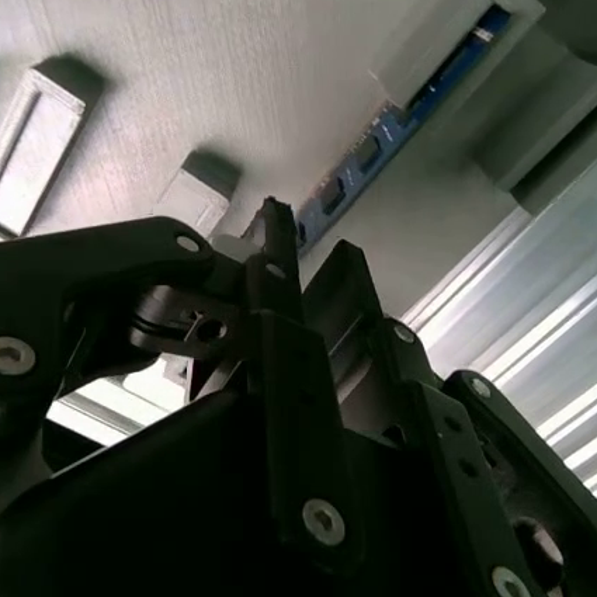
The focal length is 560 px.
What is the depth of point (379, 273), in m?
0.18
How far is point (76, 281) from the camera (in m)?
0.09
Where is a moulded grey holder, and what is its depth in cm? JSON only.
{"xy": [551, 138], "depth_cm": 13.4}
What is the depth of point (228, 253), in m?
0.12
